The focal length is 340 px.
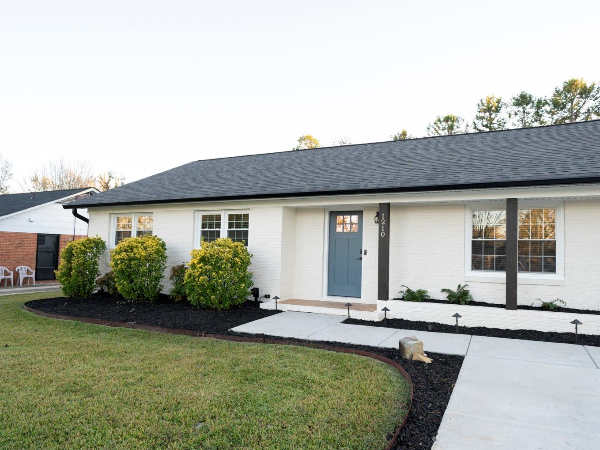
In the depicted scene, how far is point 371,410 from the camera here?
2.97m

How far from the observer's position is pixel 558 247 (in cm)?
608

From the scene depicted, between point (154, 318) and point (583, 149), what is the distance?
9.60 m

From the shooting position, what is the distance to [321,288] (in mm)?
8538

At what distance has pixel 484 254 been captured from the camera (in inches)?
269

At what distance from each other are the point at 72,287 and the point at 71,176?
2548cm

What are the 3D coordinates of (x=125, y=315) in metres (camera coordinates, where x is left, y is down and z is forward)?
(3.69, 1.99, 8.02)

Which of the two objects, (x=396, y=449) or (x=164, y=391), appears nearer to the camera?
(x=396, y=449)

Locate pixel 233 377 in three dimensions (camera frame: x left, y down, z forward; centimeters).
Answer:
(72, 176, 403)

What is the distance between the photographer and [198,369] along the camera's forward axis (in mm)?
4335

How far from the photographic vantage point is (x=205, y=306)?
8178 mm

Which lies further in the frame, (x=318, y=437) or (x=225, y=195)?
(x=225, y=195)

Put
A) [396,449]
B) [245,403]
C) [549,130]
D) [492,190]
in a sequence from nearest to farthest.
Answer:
[396,449] → [245,403] → [492,190] → [549,130]

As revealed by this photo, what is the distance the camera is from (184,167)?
1400 centimetres

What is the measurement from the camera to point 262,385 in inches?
146

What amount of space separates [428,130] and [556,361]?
23431mm

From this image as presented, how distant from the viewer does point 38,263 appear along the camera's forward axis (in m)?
17.6

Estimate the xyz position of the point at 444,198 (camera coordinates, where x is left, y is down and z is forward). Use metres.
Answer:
(-2.87, -0.52, 6.39)

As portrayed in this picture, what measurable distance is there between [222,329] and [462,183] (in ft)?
17.1

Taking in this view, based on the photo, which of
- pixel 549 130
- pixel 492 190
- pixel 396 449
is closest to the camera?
pixel 396 449

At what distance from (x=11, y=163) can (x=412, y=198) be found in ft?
123

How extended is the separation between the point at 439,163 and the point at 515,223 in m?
2.43

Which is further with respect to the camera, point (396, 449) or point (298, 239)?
point (298, 239)
